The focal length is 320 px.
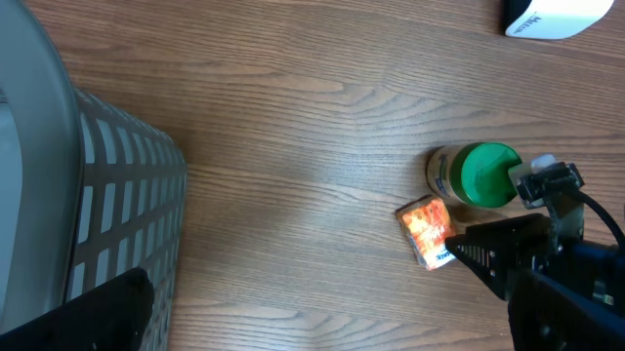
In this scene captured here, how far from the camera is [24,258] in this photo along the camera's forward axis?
10.3 cm

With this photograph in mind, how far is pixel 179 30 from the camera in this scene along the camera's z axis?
36.6cm

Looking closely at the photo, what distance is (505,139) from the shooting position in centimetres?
39.6

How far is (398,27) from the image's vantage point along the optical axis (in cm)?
38.1

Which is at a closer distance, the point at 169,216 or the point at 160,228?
the point at 160,228

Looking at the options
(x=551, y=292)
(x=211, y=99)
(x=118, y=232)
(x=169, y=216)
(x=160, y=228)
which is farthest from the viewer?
(x=211, y=99)

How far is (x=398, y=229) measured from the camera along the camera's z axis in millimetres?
394

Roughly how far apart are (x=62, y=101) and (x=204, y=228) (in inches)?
11.59

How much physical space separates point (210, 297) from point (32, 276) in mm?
306

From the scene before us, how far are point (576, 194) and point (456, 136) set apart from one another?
15.5 cm

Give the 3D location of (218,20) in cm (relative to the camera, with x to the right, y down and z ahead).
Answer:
(-11.1, -18.2, 36.8)

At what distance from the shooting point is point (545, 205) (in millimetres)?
269

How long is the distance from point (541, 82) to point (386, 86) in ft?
0.652

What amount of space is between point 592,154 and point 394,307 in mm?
322

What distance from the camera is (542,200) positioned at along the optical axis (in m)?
0.266

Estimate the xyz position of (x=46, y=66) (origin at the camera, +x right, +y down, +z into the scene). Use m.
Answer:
(-0.087, -0.036, 0.102)

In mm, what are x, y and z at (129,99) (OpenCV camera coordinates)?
(-215, -90, 367)

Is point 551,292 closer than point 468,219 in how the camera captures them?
Yes

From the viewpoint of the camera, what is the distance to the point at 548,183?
257mm

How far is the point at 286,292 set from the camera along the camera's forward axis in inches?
15.39

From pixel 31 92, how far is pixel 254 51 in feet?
0.976

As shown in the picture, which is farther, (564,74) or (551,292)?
(564,74)

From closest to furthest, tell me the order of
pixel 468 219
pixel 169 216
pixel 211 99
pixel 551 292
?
pixel 551 292 < pixel 169 216 < pixel 211 99 < pixel 468 219
